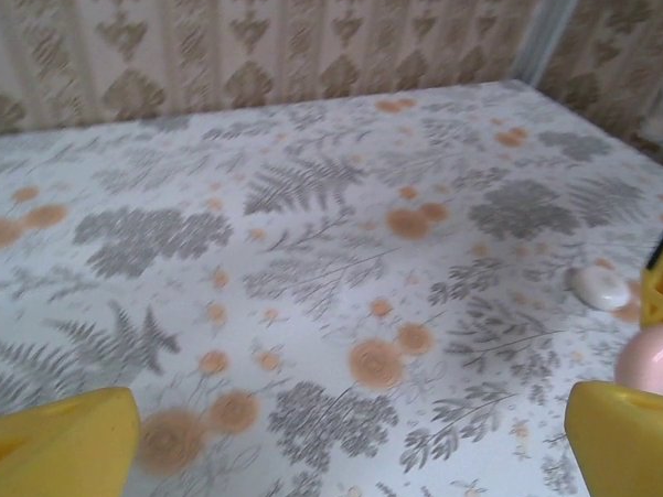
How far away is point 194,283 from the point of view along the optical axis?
0.350 m

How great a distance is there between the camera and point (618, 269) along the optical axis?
0.442m

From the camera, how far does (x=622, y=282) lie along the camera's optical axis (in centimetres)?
39.8

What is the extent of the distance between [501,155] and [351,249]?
0.307 metres

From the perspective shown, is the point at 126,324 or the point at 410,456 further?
the point at 126,324

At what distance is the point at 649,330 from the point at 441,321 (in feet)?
0.540

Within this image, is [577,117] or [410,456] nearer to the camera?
[410,456]

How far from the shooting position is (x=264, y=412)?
0.927 feet

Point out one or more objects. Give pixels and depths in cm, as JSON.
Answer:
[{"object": "table", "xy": [318, 203], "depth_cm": 44.9}, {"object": "earbud", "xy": [600, 288], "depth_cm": 39.0}]

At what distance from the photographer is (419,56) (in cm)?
68.4

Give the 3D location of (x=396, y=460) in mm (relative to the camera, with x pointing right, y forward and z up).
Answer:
(41, 271, -135)

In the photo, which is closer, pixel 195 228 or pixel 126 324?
pixel 126 324

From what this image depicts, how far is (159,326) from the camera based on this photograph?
1.042 ft

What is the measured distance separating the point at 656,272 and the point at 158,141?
47.2 centimetres

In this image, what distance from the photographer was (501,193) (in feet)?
1.690

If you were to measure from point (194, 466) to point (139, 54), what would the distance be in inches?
16.80

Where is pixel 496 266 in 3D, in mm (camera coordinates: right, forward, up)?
(163, 418, -17)

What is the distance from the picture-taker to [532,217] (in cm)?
48.8
